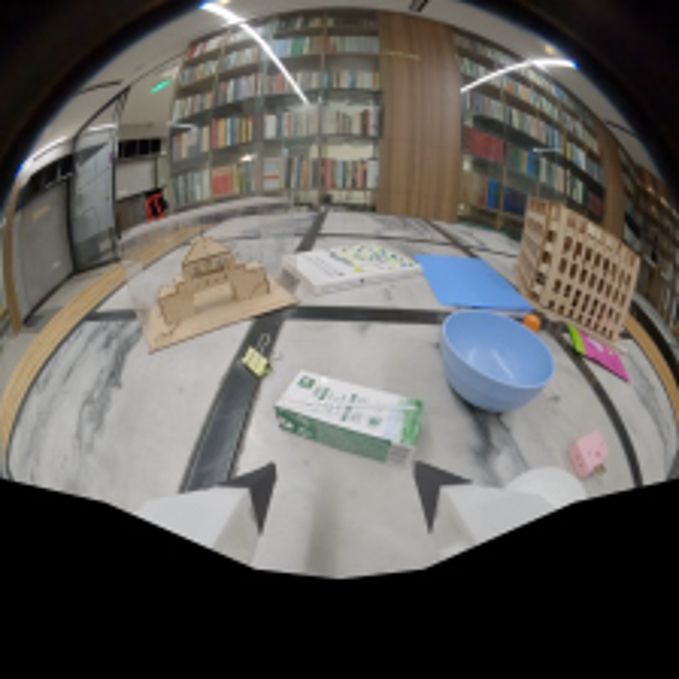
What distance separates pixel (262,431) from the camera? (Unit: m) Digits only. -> 0.25
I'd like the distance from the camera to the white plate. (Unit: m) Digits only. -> No white plate visible
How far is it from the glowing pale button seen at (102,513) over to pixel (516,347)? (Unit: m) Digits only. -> Glowing pale button not found
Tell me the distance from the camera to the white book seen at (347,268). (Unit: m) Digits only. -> 0.56
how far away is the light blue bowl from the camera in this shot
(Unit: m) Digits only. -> 0.32
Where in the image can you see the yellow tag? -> (256,362)
